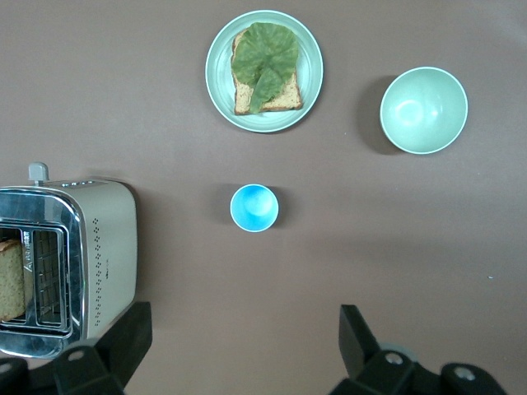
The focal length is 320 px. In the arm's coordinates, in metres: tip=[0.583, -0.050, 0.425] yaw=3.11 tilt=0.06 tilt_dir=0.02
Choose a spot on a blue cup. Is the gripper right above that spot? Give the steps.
Blue cup: at (253, 203)
Spot straight below the gripper: (273, 217)
Gap right in the picture ≈ -0.039 m
Gap up in the picture ≈ 0.019 m
Picture right, in the arm's axes = (cos(yaw), sin(yaw)) = (cos(3.11), sin(3.11)) = (-1.000, 0.032)
Picture up, in the arm's axes = (-sin(yaw), cos(yaw)) = (-0.032, -1.000)
Move = gap right · picture right + gap up · picture up = -0.039 · (-1.000, 0.032) + 0.019 · (-0.032, -1.000) = (0.038, -0.020) m
Target = tip + move = (0.583, -0.050) + (0.038, -0.020) = (0.621, -0.070) m
Distance to move = √(0.038² + (-0.020)²) = 0.043 m
Lined up (within 0.02 m)? 0.043 ≥ 0.02, so no
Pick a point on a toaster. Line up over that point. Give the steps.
Toaster: at (76, 226)
Spot straight below the gripper: (273, 217)
Gap right in the picture ≈ -0.264 m
Gap up in the picture ≈ 0.009 m (measured in the arm's xy plane; from this camera angle, the point appears below the landing spot)
Picture right, in the arm's axes = (cos(yaw), sin(yaw)) = (cos(3.11), sin(3.11)) = (-1.000, 0.032)
Picture up, in the arm's axes = (-sin(yaw), cos(yaw)) = (-0.032, -1.000)
Move = gap right · picture right + gap up · picture up = -0.264 · (-1.000, 0.032) + 0.009 · (-0.032, -1.000) = (0.264, -0.017) m
Target = tip + move = (0.583, -0.050) + (0.264, -0.017) = (0.847, -0.067) m
Distance to move = √(0.264² + (-0.017)²) = 0.265 m
Lined up before moving (within 0.02 m)? 0.265 ≥ 0.02, so no
